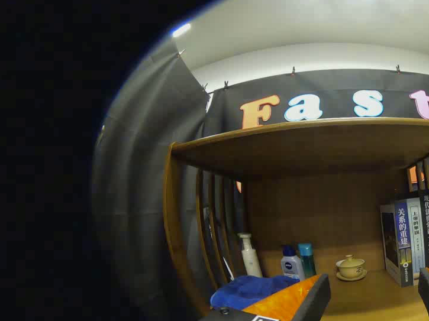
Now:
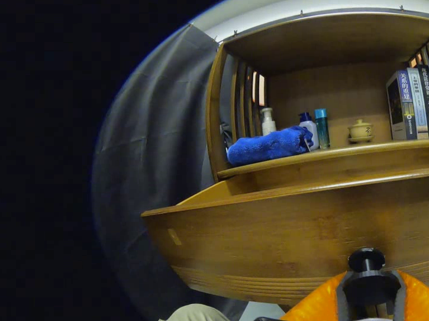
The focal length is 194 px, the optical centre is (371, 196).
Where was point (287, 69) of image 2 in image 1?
[267, 176]
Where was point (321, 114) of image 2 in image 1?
[306, 251]
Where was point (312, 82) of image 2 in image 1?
[295, 198]
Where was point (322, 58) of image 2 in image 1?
[305, 170]
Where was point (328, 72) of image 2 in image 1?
[313, 185]
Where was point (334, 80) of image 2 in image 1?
[320, 197]
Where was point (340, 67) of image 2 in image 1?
[327, 179]
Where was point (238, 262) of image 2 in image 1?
out of view
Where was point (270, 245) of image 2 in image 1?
out of view
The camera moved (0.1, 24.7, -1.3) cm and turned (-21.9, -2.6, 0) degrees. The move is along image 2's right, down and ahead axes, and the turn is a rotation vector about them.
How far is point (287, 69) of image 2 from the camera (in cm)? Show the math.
In image 1: (267, 176)
Lens distortion: too large to triangulate
Depth by eye ≈ 47.2 cm
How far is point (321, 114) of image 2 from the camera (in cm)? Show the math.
In image 1: (306, 251)
Lens distortion: too large to triangulate
Depth by eye ≈ 50.0 cm
